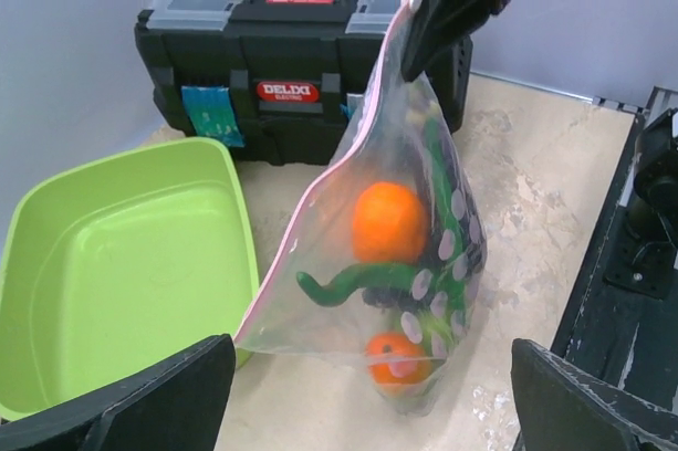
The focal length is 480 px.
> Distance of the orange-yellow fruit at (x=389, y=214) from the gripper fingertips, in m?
0.180 m
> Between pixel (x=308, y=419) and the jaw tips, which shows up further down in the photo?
pixel (x=308, y=419)
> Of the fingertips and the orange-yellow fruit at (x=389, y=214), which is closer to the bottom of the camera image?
the fingertips
